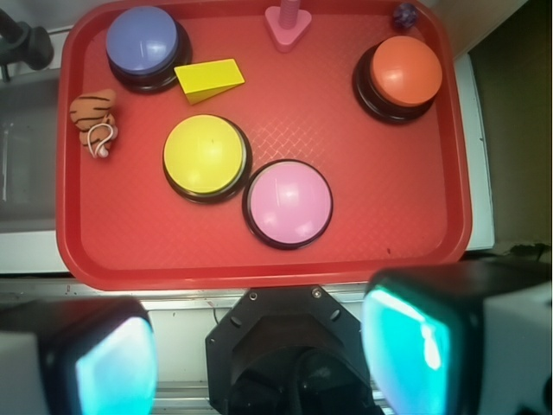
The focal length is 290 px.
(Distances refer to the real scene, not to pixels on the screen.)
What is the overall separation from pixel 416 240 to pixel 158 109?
300mm

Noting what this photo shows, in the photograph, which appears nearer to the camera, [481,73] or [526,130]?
[526,130]

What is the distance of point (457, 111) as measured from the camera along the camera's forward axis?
28.2 centimetres

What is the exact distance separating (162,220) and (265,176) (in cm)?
11.3

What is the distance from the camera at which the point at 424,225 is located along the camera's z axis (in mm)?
291

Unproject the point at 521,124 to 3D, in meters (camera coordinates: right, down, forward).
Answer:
(0.258, -0.086, 0.258)

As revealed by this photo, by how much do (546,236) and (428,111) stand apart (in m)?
0.169

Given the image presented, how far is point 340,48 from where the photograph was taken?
299 mm

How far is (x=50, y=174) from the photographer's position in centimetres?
28.9

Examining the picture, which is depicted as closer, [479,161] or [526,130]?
[526,130]

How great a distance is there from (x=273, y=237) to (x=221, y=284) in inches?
2.69

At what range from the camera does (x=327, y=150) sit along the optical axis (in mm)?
292

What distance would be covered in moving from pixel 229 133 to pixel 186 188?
2.55 inches

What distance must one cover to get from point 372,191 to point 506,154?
0.149 meters

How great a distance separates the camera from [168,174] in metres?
0.266

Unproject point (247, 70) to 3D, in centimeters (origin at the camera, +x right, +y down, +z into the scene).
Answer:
(-1.6, -14.8, 29.5)

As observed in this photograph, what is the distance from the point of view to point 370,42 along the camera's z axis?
0.301 metres

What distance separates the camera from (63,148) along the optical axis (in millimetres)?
272

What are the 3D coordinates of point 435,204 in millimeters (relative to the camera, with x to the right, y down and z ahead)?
(181, -8, 293)

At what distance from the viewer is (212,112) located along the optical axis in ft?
0.959
